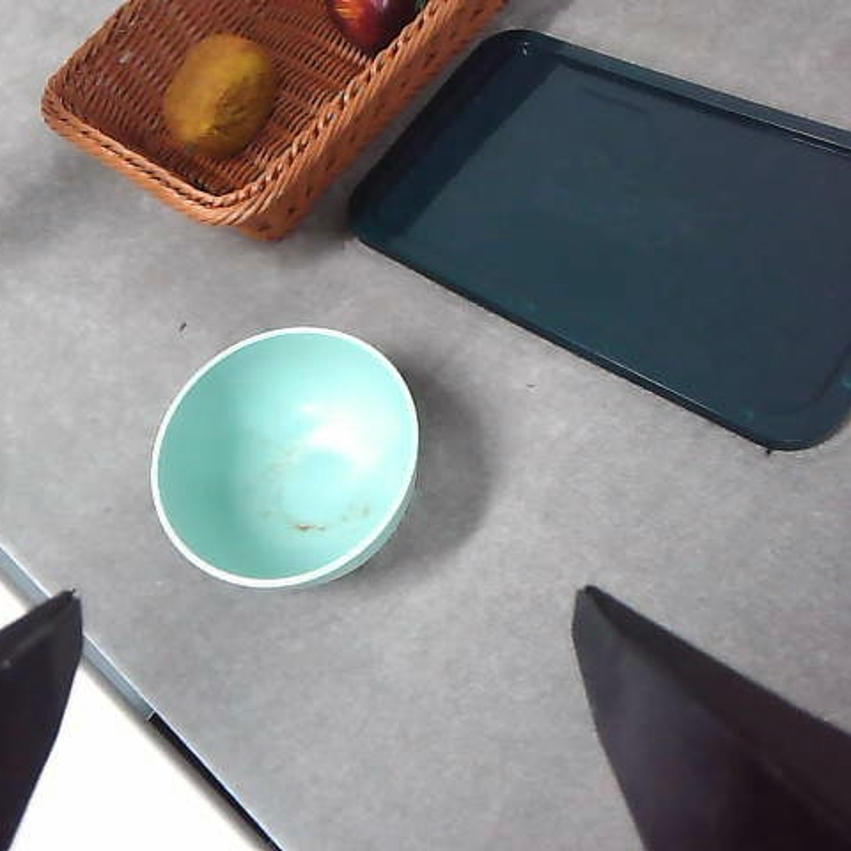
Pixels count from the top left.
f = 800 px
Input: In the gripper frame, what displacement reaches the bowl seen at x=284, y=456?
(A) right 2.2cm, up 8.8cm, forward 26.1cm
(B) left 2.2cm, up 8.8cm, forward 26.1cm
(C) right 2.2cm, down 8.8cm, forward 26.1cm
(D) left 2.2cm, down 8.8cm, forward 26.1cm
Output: D
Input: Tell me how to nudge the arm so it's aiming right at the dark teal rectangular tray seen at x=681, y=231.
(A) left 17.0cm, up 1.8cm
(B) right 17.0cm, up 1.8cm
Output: B
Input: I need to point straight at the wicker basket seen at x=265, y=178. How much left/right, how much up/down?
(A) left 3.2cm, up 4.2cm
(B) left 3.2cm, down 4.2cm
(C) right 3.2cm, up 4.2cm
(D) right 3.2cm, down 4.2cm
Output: A
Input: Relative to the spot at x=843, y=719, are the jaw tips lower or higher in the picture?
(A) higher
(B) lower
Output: A
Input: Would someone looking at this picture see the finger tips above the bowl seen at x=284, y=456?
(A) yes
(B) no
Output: B
